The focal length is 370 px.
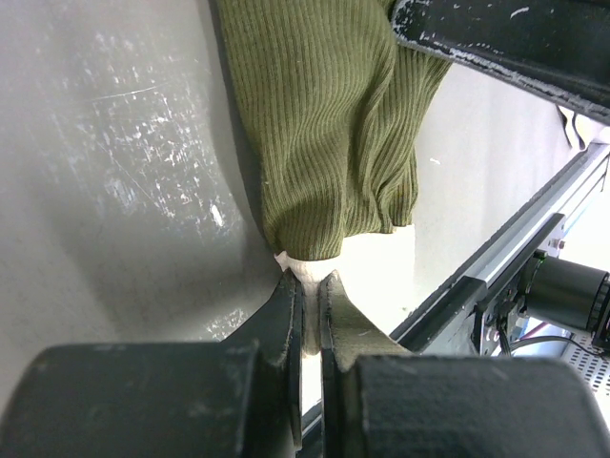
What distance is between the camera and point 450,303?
0.957ft

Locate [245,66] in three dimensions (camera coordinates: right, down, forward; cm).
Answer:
(-1.9, -4.7, 10.6)

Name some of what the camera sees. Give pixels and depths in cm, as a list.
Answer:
- ribbed green cloth [324, 125]: 12.4 cm

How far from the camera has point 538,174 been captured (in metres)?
0.337

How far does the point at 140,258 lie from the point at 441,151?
0.169m

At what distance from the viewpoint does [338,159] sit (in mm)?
128

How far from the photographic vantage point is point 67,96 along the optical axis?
8.6cm

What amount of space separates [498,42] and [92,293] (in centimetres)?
13.5

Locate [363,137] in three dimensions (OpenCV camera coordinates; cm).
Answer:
(2.0, -3.4, 13.7)

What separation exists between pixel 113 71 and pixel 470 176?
0.216 metres

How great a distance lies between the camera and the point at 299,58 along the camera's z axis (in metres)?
0.106

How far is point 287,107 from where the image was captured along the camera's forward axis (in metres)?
0.111

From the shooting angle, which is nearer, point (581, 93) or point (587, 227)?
point (581, 93)

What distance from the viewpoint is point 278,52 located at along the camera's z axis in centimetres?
10.5

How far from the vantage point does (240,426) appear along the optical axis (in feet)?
0.104

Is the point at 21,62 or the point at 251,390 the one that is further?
the point at 21,62

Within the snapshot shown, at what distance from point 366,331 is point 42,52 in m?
0.095

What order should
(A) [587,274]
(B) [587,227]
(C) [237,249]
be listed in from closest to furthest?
(C) [237,249] → (A) [587,274] → (B) [587,227]
